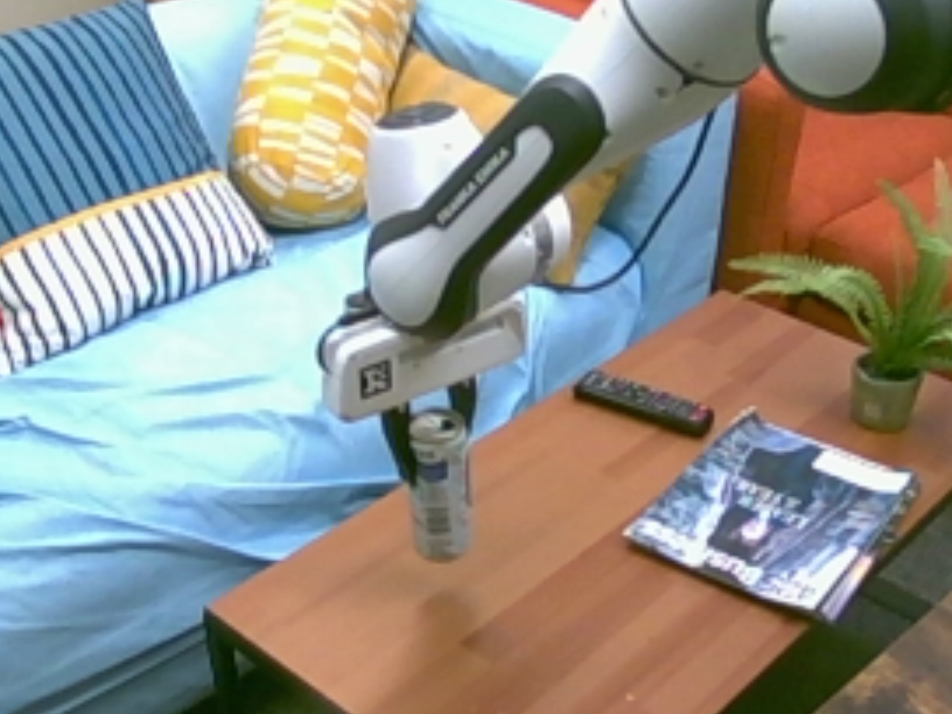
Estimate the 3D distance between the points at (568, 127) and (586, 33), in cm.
6.3
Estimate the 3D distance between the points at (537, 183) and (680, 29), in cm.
13.8
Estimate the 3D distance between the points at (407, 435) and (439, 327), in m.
0.242
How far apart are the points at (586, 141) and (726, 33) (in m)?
0.111
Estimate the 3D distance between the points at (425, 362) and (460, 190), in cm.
27.1
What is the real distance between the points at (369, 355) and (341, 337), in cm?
2.8
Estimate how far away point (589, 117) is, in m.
0.895
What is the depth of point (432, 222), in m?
0.986
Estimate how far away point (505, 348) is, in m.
1.258
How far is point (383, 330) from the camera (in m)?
1.179
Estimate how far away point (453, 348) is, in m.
1.222
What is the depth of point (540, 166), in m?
0.922
